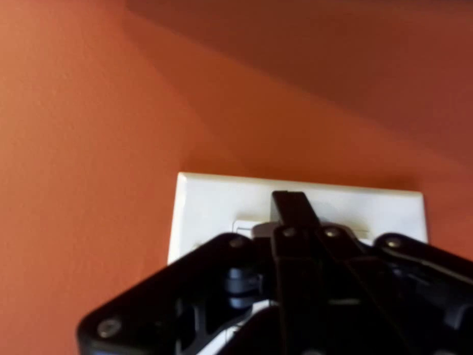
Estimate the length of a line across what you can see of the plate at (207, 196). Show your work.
Physical size ≈ 12.4 cm
Edges: (172, 218), (422, 197)
Apparent size = √((422 − 172)² + (218 − 197)²) = 251 px
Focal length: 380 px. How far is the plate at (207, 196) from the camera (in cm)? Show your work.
Depth = focal length × physical size ÷ apparent size = 380 × 12.4 ÷ 251 = 18.8 cm
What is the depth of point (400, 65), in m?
0.213
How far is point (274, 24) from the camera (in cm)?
21.9
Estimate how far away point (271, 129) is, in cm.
19.9
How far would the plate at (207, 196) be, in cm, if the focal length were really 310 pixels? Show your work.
Depth = focal length × physical size ÷ apparent size = 310 × 12.4 ÷ 251 = 15.3 cm
